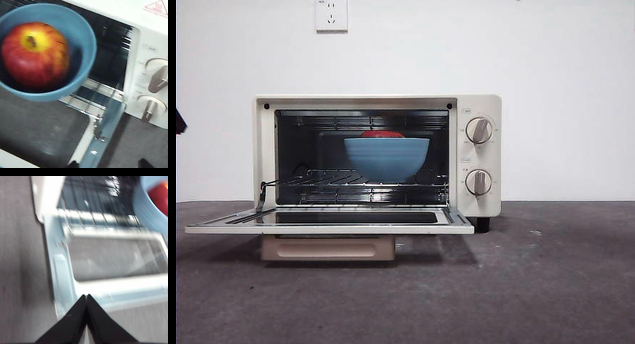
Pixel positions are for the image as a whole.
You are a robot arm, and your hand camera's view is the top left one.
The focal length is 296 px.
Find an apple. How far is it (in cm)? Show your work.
Location: (35, 55)
Edges: (3, 65), (67, 45)
Size in the image = sqrt((67 - 3)**2 + (65 - 45)**2) = 67 px
True size ~ 7.2 cm
Distance from the camera = focal length * true size / size in the image = 296 * 7.2 / 67 = 31.8 cm
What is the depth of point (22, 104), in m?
0.438
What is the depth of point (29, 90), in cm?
33.5
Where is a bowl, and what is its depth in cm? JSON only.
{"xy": [79, 41], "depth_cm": 35.6}
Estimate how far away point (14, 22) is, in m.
0.345
